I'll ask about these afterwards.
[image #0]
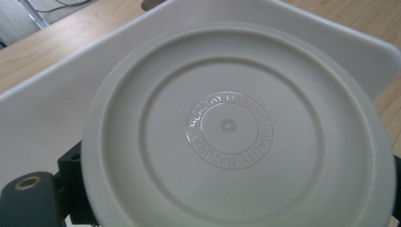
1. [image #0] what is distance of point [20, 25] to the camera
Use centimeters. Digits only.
139.2
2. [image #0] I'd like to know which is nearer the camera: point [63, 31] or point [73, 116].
point [73, 116]
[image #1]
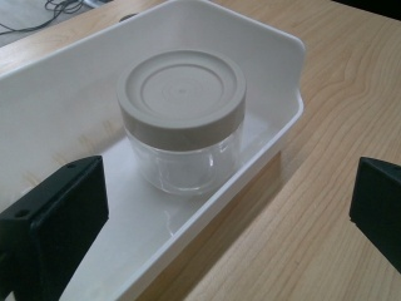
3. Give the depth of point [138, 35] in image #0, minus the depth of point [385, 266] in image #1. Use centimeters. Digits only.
-5.3
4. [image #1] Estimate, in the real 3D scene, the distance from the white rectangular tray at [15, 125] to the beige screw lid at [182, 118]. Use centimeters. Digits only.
12.6
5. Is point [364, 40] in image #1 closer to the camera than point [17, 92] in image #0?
No.
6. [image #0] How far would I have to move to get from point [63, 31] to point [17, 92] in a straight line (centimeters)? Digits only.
24.1
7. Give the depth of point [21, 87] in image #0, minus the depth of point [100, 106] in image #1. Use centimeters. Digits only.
-13.4
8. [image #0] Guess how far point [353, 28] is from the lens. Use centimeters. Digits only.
24.1
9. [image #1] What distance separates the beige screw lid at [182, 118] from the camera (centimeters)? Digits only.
15.1
